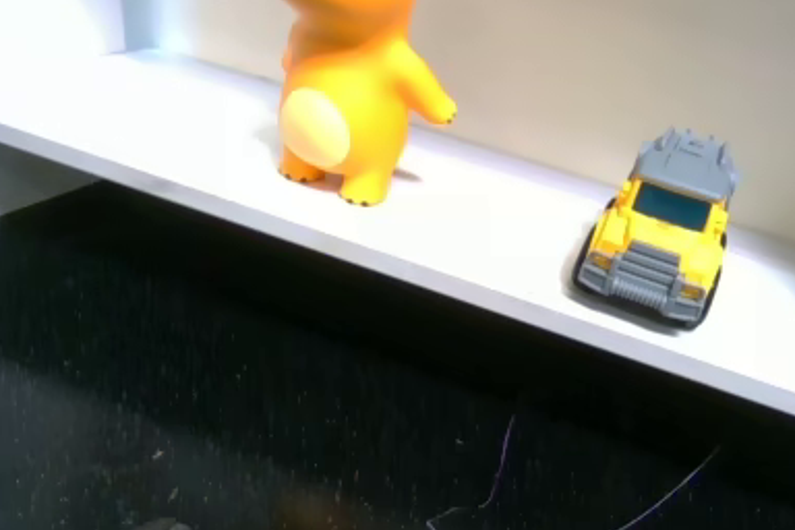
Operator: is the truck @ (661,222) thinner than 1 in across
Return a boolean.
Robot: false
Operator: Tell me the distance from the viewpoint to the truck @ (661,222). (Unit: inches)
Robot: about 11.7 in
Operator: Estimate how far the truck @ (661,222) lies from the orange duck @ (346,98) in the physical scene. (Unit: inches)
Robot: about 6.2 in
